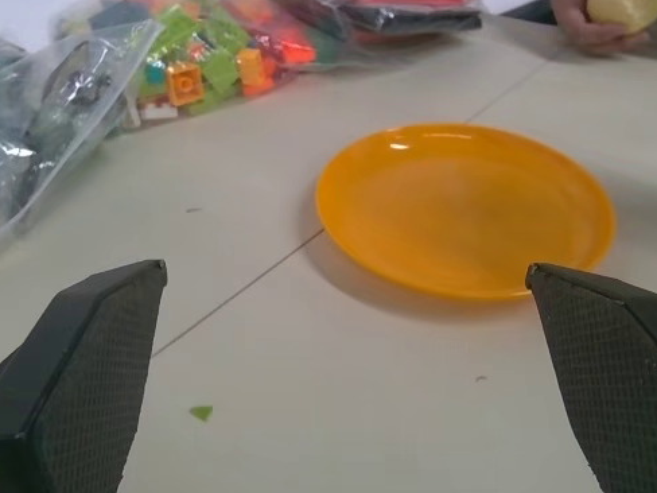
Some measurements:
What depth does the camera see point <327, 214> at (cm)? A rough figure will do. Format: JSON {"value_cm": 35}
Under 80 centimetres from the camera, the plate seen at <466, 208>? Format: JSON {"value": true}
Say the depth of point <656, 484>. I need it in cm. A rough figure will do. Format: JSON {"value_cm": 7}
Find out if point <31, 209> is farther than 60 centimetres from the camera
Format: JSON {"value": false}
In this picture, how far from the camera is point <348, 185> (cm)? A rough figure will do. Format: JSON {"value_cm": 40}
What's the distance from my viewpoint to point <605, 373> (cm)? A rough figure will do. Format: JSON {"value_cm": 8}
